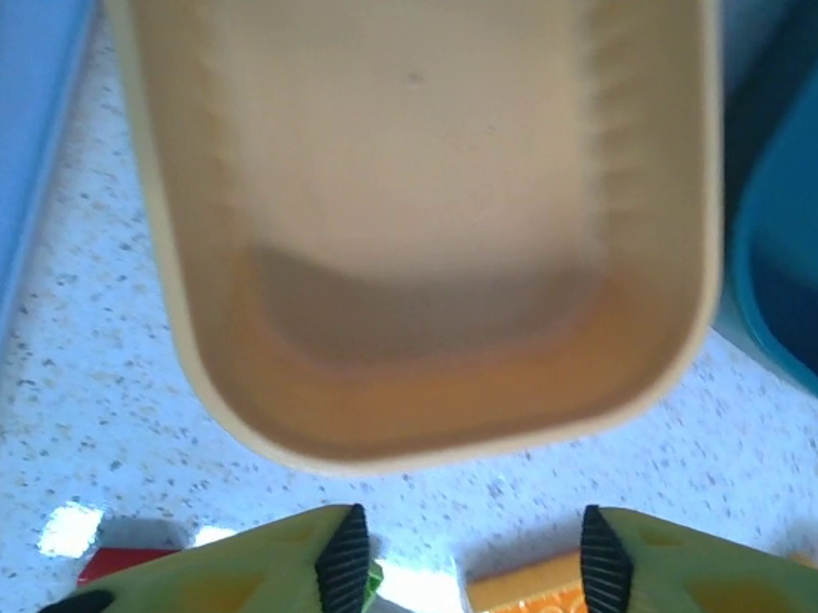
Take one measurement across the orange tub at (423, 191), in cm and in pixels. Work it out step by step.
Actual span ≈ 16.4 cm
Edges: (151, 221), (720, 221)
Span in pixels = 720 - 151 = 569 px
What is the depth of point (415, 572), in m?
0.250
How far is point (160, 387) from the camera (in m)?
0.213
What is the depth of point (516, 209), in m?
0.229
